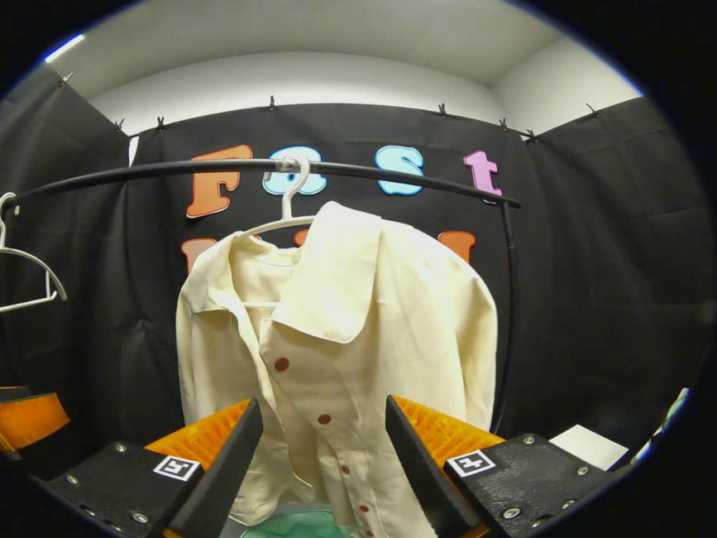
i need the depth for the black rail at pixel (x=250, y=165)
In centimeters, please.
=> roughly 28cm
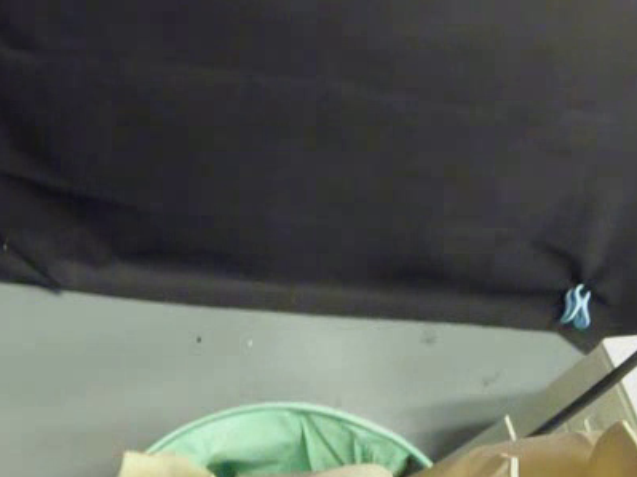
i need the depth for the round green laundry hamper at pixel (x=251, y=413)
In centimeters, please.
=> roughly 48cm
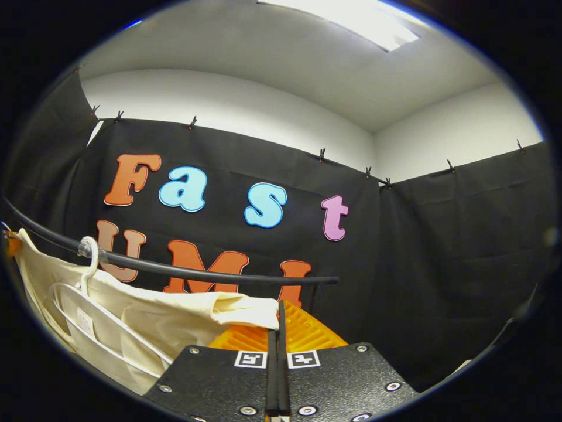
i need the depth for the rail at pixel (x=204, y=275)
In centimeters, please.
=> roughly 25cm
